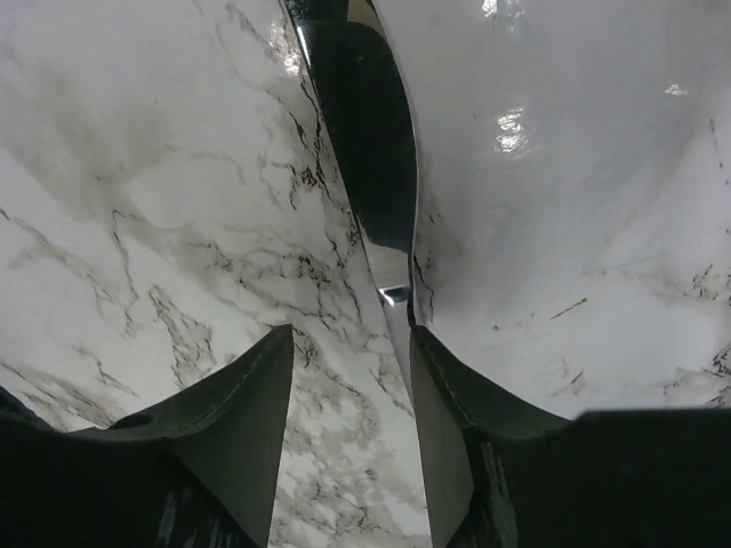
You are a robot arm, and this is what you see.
[request] Depth reading at pixel (53,255)? (Unit: centimeters) No need to be exact.
[reply] 16 cm
[request] Ranking pixel (47,371) and pixel (206,381) by distance from the camera, which comes out farther?
[reply] pixel (47,371)
[request] How much further away from here is pixel (303,349) than pixel (284,373)? (Unit: centimeters) No need to be exact.
[reply] 4 cm
[request] From the camera, how far is pixel (475,325)? (Unit: centimeters) No need to be exact.
[reply] 16 cm
[request] Tell me the distance from the camera to pixel (275,19). (Unit: centimeters) No need to be exact.
[reply] 10 cm
